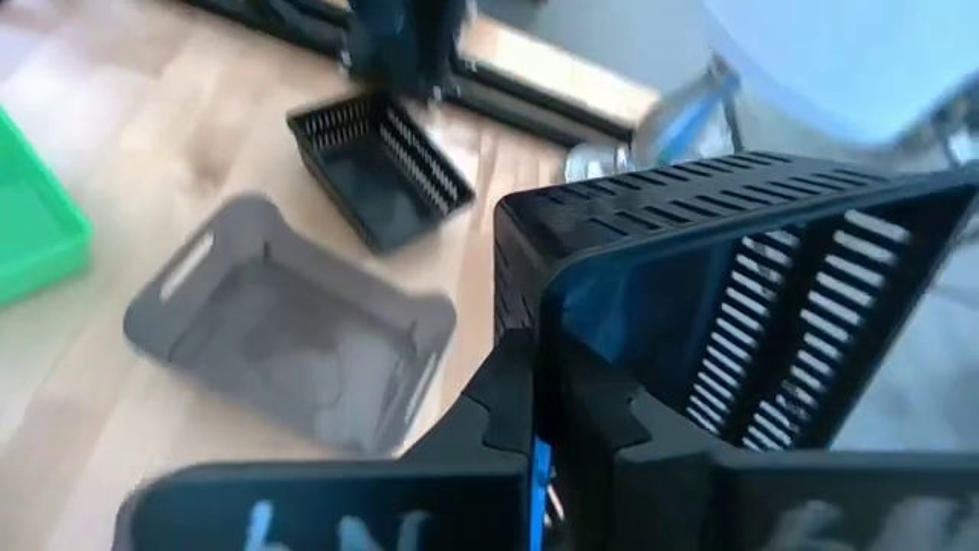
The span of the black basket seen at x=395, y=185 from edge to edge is 15.8 cm.
